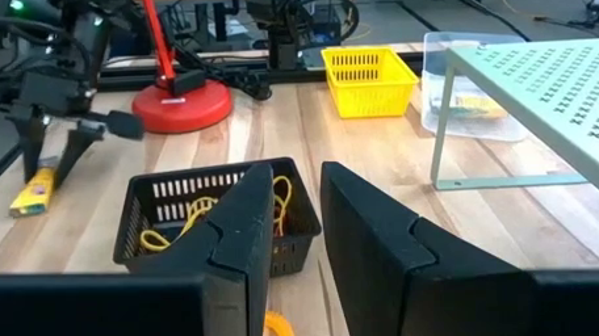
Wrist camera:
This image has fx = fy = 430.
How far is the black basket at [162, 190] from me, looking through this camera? 0.404 meters
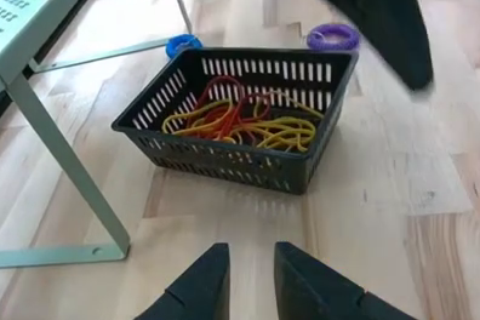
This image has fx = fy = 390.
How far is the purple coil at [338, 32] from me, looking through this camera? 0.396 meters
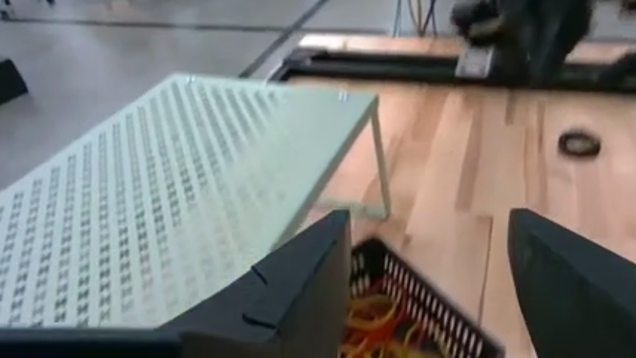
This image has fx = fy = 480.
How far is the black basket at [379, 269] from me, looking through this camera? 0.436 meters
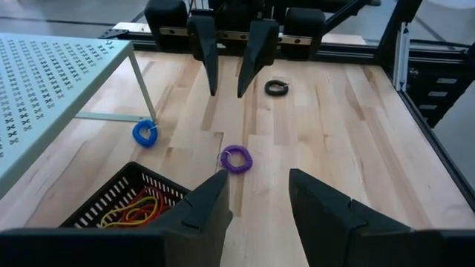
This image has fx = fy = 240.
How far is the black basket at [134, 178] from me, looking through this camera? 0.312 meters
